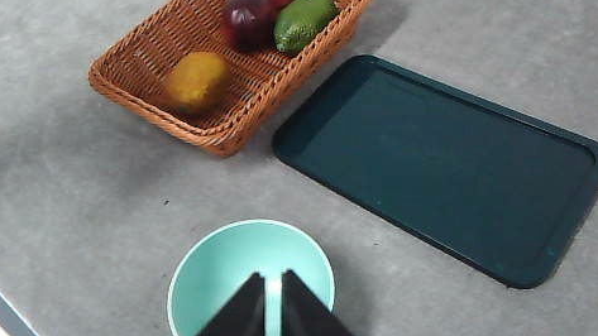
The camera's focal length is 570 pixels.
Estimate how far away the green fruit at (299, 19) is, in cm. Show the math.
Physical size: about 4.4 cm
Edges: (286, 6), (315, 35)
Apparent size = sqrt((315 - 286)^2 + (35 - 6)^2) = 41 px
Depth = focal length * physical size / apparent size = 570 * 4.4 / 41 = 61.2 cm
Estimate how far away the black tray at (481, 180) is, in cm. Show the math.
Physical size: about 26.6 cm
Edges: (319, 88), (577, 227)
Apparent size = sqrt((577 - 319)^2 + (227 - 88)^2) = 293 px
Depth = focal length * physical size / apparent size = 570 * 26.6 / 293 = 51.7 cm
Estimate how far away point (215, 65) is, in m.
0.564
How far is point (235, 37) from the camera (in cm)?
60.6
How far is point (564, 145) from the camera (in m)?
0.502
